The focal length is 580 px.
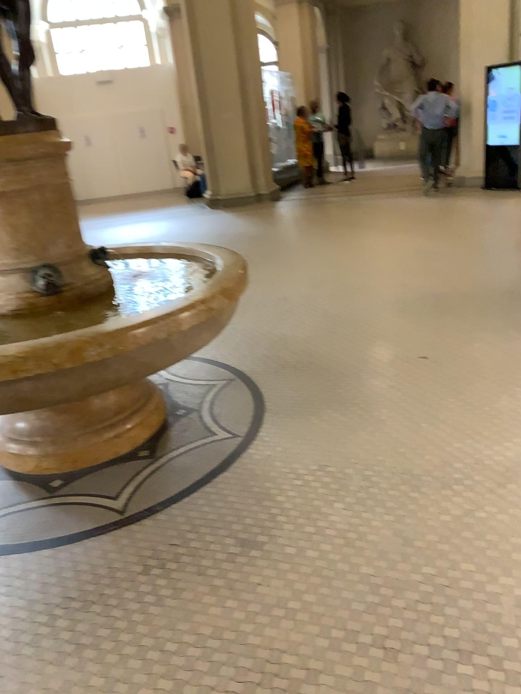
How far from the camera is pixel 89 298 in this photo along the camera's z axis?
2713mm

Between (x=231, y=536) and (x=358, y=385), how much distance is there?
1.34m

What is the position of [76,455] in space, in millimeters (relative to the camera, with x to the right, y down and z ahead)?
(-872, 520, 2723)

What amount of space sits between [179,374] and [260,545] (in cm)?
162

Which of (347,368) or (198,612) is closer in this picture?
(198,612)

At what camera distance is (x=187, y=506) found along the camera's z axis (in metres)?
2.37

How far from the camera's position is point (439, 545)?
2006mm

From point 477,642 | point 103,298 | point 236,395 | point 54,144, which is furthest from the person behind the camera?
point 236,395

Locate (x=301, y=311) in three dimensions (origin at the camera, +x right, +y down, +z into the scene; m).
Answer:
(0.31, -0.26, 4.51)

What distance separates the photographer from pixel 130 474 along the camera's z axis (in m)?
2.64

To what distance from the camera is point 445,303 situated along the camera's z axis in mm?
4371

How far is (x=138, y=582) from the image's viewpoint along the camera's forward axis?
6.56 feet

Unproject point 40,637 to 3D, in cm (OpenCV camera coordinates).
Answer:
(-70, 92, 183)

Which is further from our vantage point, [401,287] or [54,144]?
[401,287]

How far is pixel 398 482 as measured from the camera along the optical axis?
2359 mm

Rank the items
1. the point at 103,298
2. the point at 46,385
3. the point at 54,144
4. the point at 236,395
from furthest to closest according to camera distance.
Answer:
the point at 236,395 > the point at 103,298 > the point at 54,144 > the point at 46,385

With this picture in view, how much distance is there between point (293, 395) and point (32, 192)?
165cm

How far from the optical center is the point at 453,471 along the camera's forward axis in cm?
238

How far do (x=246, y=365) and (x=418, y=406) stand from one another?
1157 mm

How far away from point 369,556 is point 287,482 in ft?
1.78

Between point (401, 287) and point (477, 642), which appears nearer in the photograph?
point (477, 642)

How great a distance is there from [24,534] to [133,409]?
2.63 ft

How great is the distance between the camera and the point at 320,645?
168cm
